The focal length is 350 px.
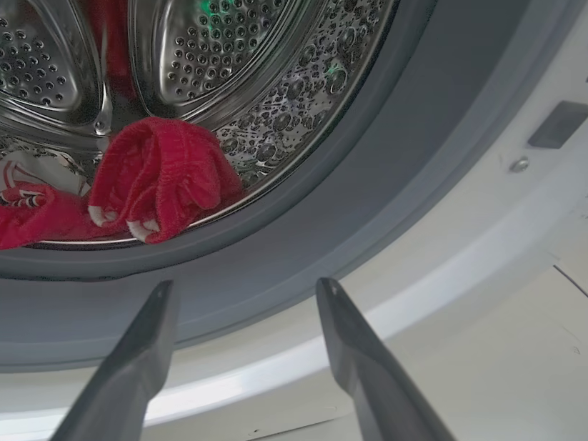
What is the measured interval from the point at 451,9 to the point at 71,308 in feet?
0.677

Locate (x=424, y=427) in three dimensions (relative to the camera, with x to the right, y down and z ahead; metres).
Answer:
(0.023, 0.036, 0.061)

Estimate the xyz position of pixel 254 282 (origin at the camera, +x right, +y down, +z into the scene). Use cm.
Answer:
(-2.0, 3.3, 18.2)

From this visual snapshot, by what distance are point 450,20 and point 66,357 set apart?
8.64 inches

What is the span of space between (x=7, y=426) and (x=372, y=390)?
0.775ft

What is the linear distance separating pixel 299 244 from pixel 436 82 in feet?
0.291

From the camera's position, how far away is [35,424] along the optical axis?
0.186 metres

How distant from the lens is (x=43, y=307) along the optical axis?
0.157m

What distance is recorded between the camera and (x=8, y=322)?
0.142 meters

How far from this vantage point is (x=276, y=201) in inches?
7.51

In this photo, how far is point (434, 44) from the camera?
0.134 m

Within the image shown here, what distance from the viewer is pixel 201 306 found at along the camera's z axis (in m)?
0.182

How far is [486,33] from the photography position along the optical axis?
4.73 inches

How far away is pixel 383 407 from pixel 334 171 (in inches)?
4.79

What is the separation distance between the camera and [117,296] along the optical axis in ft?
0.593

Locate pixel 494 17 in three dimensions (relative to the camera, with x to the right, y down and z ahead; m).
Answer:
(0.060, -0.061, 0.117)

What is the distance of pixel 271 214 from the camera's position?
0.626 feet
